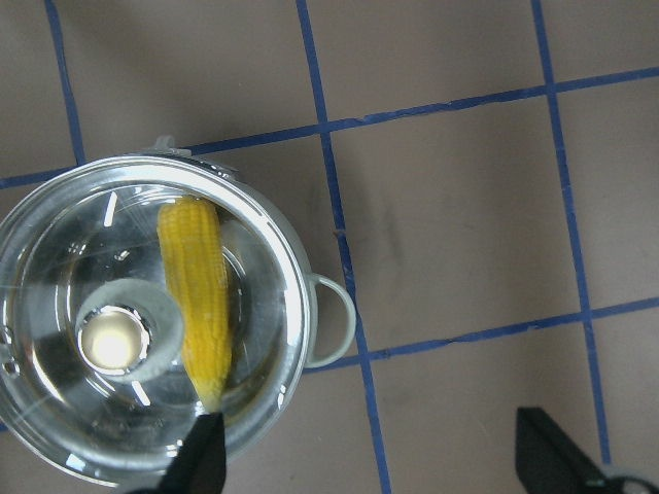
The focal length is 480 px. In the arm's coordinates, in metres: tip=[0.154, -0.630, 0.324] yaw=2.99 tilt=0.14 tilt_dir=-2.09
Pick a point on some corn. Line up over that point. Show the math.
Corn: pixel (188, 223)
Going straight down, the gripper lands at: (331, 316)
Error right in the image ≈ -0.112 m
Error up in the image ≈ 0.086 m
Image right, in the arm's axes = (cos(yaw), sin(yaw)) = (cos(2.99), sin(2.99)) = (-0.989, 0.151)
Image up, in the arm's axes = (-sin(yaw), cos(yaw)) = (-0.151, -0.989)
Move = error right · image right + error up · image up = -0.112 · (-0.989, 0.151) + 0.086 · (-0.151, -0.989) = (0.098, -0.102) m
Goal = tip + move = (0.154, -0.630) + (0.098, -0.102) = (0.252, -0.732) m
Length of the move = √(0.098² + (-0.102)²) = 0.141 m
Lined up before the move (within 0.02 m)? 0.141 ≥ 0.02, so no
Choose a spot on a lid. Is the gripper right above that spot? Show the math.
Lid: pixel (99, 395)
Going straight down, the gripper lands at: (331, 316)
Error right in the image ≈ -0.195 m
Error up in the image ≈ -0.052 m
Image right, in the arm's axes = (cos(yaw), sin(yaw)) = (cos(2.99), sin(2.99)) = (-0.989, 0.151)
Image up, in the arm's axes = (-sin(yaw), cos(yaw)) = (-0.151, -0.989)
Move = error right · image right + error up · image up = -0.195 · (-0.989, 0.151) + (-0.052) · (-0.151, -0.989) = (0.201, 0.022) m
Goal = tip + move = (0.154, -0.630) + (0.201, 0.022) = (0.355, -0.608) m
Length of the move = √(0.201² + 0.022²) = 0.202 m
Lined up (within 0.02 m)? 0.202 ≥ 0.02, so no
